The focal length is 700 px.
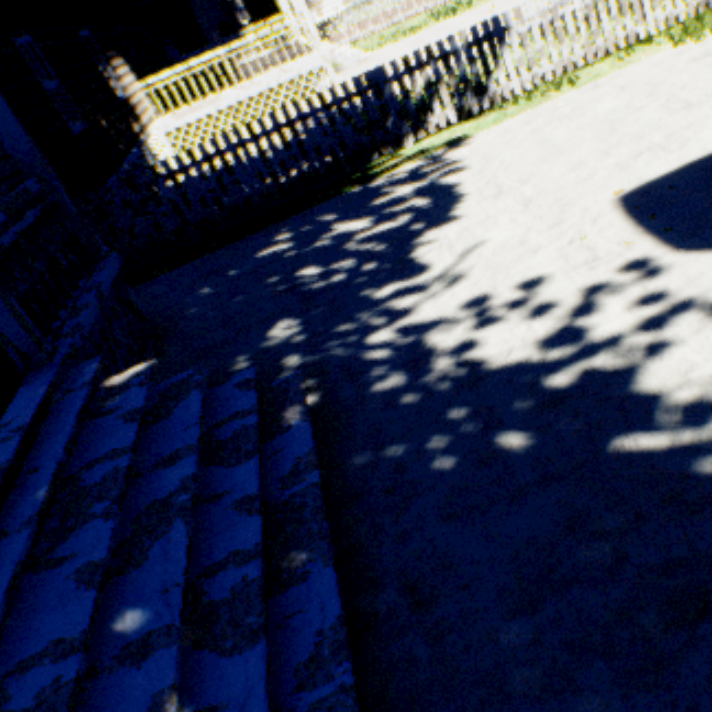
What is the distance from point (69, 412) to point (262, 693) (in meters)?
2.55

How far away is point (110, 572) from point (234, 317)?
4403 millimetres

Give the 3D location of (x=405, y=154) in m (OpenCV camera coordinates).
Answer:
(0.84, -3.17, 10.98)

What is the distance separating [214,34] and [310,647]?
32707 mm

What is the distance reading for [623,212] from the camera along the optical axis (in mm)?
6128

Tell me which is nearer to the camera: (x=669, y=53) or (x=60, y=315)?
(x=60, y=315)

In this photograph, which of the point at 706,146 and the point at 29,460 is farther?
the point at 706,146

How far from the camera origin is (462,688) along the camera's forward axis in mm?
3028

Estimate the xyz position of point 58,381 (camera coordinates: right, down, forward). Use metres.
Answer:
(-2.02, 0.17, 5.34)

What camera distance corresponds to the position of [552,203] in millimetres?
6978

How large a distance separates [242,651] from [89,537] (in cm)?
110

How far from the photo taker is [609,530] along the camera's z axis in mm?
3322

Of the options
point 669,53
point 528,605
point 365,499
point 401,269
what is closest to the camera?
point 528,605

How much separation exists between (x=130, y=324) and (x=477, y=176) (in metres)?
4.40

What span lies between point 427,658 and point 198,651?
41.2 inches

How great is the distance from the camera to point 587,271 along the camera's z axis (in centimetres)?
551

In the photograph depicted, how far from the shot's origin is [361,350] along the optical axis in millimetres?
6067

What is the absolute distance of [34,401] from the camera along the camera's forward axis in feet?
16.5

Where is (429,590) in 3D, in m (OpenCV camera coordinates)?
(0.40, 1.18, 3.56)

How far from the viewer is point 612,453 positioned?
3.73m

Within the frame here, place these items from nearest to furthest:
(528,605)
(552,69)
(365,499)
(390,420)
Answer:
(528,605) < (365,499) < (390,420) < (552,69)

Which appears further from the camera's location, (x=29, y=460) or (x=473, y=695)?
(x=29, y=460)

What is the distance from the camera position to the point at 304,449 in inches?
190
